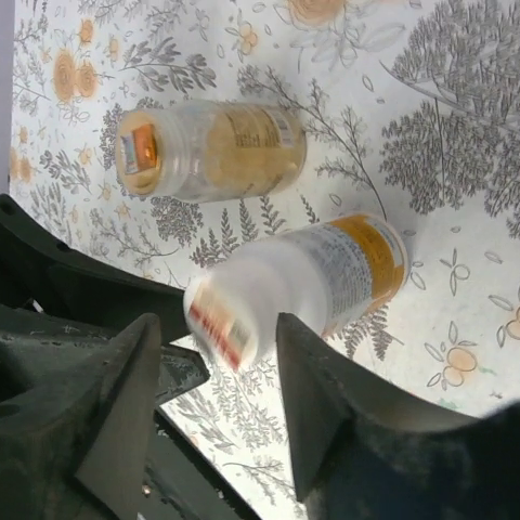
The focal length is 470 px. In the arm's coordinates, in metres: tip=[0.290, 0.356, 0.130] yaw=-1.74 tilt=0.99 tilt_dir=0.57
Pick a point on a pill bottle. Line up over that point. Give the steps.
Pill bottle: pixel (322, 273)
Where the gripper would land: (254, 310)
Offset right in the image ~ 0.004 m
Offset up in the image ~ 0.008 m
Image right, in the arm's axes = (cos(yaw), sin(yaw)) = (cos(-1.74), sin(-1.74)) = (-0.168, -0.986)
Image up, in the arm's axes = (-sin(yaw), cos(yaw)) = (0.986, -0.168)
Move = offset right * image right + offset up * image up = 0.004 * (-0.168, -0.986) + 0.008 * (0.986, -0.168) = (0.007, -0.005) m
Target = tip + move = (0.290, 0.356) + (0.007, -0.005) = (0.297, 0.351) m
Length of the move = sqrt(0.007**2 + (-0.005)**2) = 0.009 m
Lined up before the move (within 0.02 m)? 0.009 < 0.02, so yes
